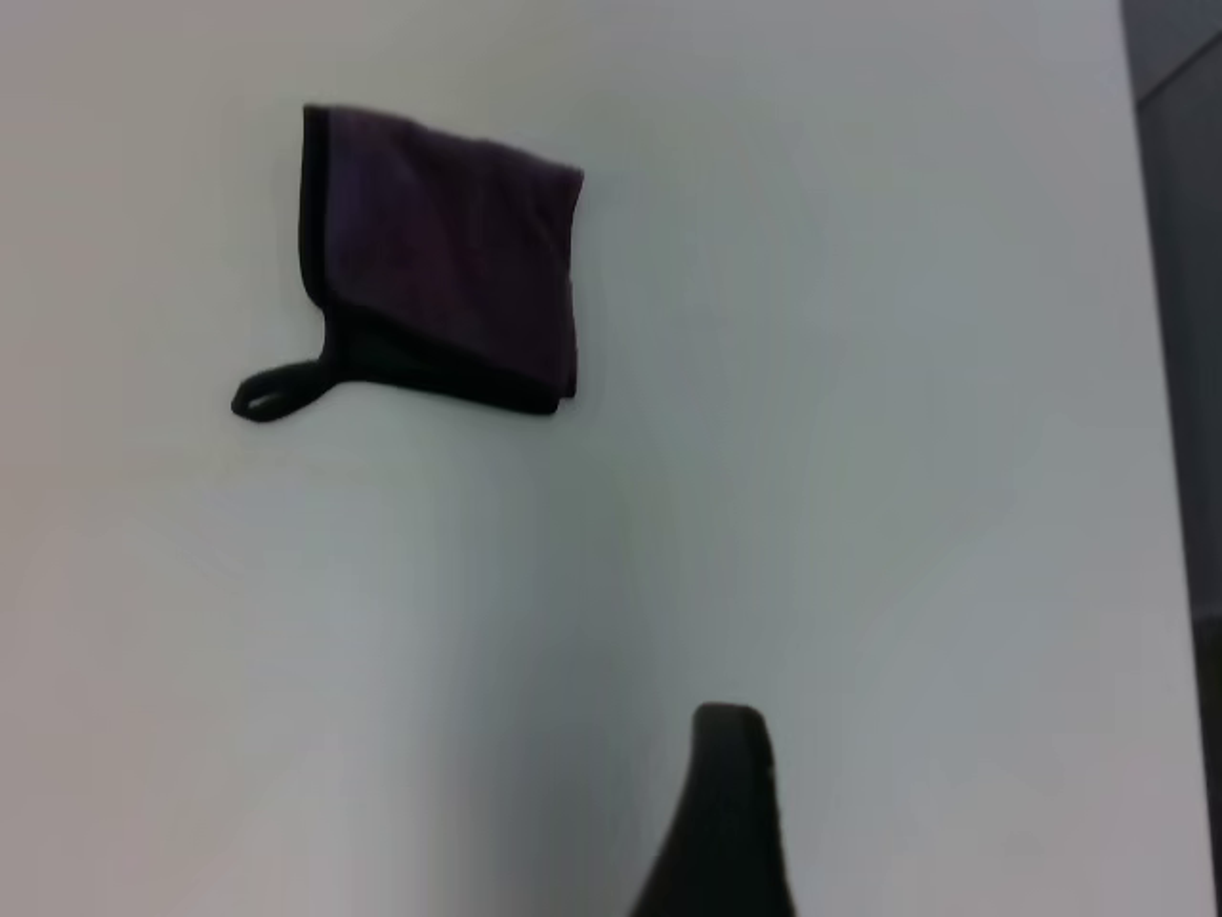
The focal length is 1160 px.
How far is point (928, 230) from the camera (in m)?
0.523
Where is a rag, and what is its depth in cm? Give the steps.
Location: (443, 258)
Opposite edges: (404, 389), (411, 121)
Size in pixels = sqrt((411 - 404)**2 + (389 - 121)**2) = 268 px
True size ~ 11.0 cm
Distance from the camera = focal length * true size / size in pixels = 1160 * 11.0 / 268 = 47.6 cm
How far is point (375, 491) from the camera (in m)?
0.456
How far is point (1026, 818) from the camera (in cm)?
47.1
